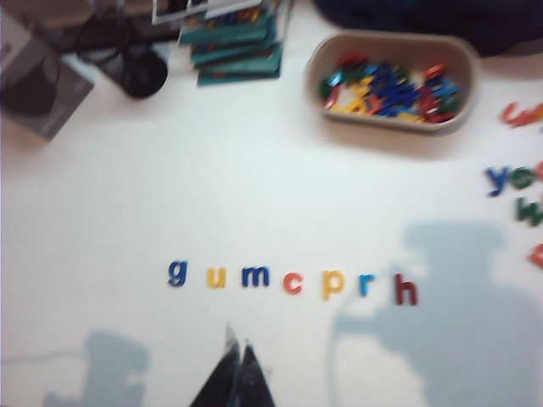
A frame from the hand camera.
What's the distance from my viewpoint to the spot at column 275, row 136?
The range from the camera to the spot at column 275, row 136 is 51.6 cm.
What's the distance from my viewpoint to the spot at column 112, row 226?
The range from the camera to the spot at column 112, row 226 is 54.8 cm.
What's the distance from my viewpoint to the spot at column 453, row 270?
The range from the camera to the spot at column 453, row 270 is 40.9 cm.
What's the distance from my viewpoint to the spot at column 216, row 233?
The range from the camera to the spot at column 216, row 233 is 49.9 cm.
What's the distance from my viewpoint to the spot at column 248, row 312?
The range from the camera to the spot at column 248, row 312 is 45.7 cm.
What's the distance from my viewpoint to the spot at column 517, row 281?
The range from the camera to the spot at column 517, row 281 is 39.0 cm.
